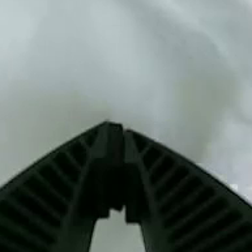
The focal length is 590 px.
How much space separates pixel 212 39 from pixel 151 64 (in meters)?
0.016

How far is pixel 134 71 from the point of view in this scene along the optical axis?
0.144m

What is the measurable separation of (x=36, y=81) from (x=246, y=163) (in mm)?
61

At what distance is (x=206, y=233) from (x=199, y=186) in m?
0.013

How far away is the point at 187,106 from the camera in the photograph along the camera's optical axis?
0.148 m

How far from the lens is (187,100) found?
14.7 cm

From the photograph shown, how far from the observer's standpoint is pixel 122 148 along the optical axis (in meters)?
0.126

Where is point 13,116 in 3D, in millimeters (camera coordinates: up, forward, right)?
(3, 159, -30)

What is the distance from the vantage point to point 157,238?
98mm

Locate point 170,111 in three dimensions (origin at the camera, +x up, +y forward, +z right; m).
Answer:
(0.004, 0.149, 0.011)

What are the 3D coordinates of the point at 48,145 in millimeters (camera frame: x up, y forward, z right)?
(-5, 163, -21)

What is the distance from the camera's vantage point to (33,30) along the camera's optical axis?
142 millimetres

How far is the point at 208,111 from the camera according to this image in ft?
0.486

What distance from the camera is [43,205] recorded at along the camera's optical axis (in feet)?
0.345

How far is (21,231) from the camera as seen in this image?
10.0 cm

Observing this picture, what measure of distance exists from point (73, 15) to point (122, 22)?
0.46 inches

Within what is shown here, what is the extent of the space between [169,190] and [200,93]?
4.2cm
